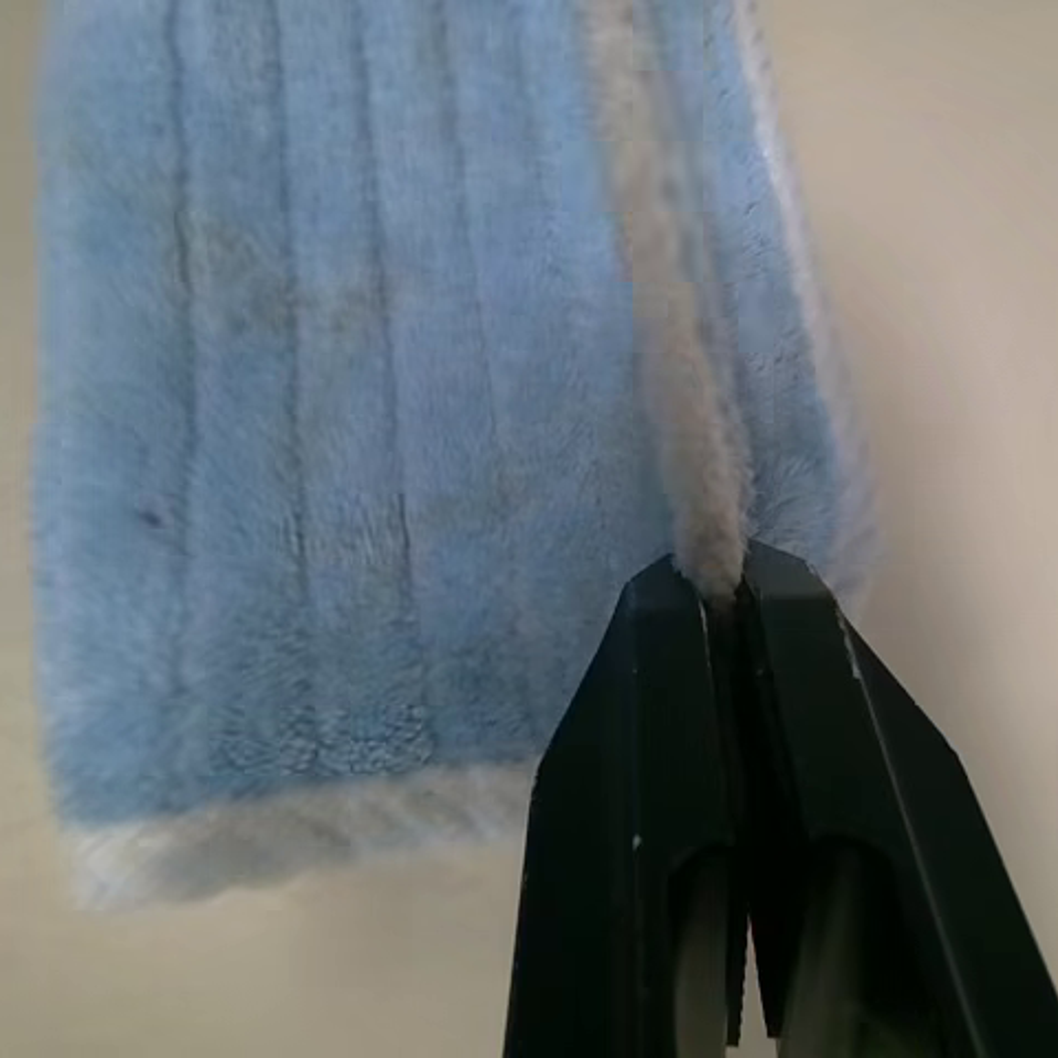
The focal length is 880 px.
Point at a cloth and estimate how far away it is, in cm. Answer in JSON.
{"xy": [435, 329], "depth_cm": 11.6}
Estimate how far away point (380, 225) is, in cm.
12.0
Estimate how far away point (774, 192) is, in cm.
12.2
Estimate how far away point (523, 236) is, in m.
0.12
